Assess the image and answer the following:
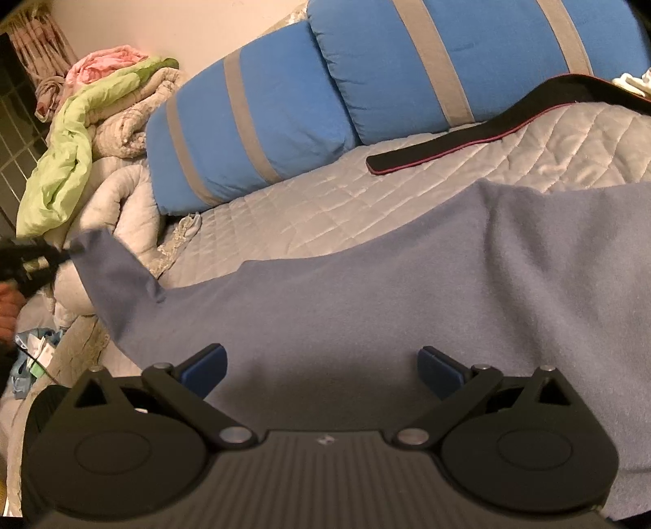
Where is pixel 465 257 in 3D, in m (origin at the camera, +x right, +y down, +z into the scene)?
(0.090, -0.012, 0.178)

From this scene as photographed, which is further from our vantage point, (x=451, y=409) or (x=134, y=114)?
(x=134, y=114)

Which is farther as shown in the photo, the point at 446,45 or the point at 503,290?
the point at 446,45

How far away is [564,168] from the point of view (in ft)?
0.705

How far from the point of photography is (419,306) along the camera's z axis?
17.6 cm

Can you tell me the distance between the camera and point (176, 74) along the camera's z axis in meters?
0.833

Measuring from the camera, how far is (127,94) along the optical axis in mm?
690

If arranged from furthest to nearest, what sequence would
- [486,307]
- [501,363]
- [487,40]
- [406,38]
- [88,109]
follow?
[88,109], [406,38], [487,40], [486,307], [501,363]

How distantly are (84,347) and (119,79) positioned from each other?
0.792 metres

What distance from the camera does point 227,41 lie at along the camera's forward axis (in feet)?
2.413

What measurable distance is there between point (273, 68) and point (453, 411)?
60.9cm

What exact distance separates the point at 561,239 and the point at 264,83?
0.562 meters

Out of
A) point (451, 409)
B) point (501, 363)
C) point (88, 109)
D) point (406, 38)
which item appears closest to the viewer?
point (451, 409)

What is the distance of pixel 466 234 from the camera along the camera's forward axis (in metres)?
0.189

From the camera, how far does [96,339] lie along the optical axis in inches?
20.69

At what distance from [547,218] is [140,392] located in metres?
0.210

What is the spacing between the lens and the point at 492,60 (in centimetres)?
29.1

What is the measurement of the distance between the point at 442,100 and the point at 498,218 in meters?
0.303

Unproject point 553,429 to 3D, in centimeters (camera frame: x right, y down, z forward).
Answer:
(5.2, 3.5, 4.7)

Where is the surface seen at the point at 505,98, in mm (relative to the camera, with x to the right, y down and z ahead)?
(255, -251, 314)

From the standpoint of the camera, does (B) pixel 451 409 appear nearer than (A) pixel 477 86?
Yes

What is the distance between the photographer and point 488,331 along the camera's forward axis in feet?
0.453

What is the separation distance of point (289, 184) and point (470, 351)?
491 millimetres
